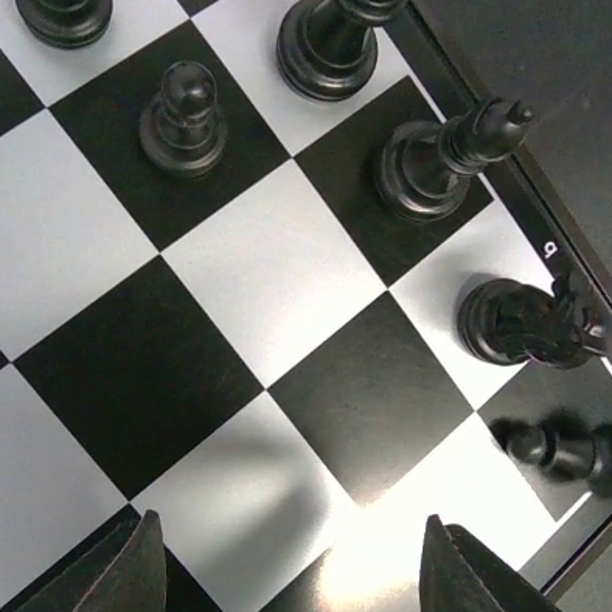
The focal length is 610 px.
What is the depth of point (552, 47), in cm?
15.3
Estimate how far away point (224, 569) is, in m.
0.111
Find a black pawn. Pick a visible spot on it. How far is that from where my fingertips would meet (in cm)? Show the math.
Where the fingertips would meet: pixel (294, 554), depth ≈ 9.6 cm
Black pawn: pixel (184, 123), depth ≈ 9.4 cm
Forward = object depth − fingertip depth = 9.4 − 9.6 = -0.2 cm
Right of the fingertips ≈ -1.7 cm
Down from the fingertips ≈ -6.7 cm
Total distance = √(forward² + right² + down²) = √((-0.2)² + (-1.7)² + (-6.7)²) = 6.9 cm
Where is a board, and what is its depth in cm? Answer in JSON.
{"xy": [56, 340], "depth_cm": 10.5}
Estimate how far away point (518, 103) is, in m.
0.089
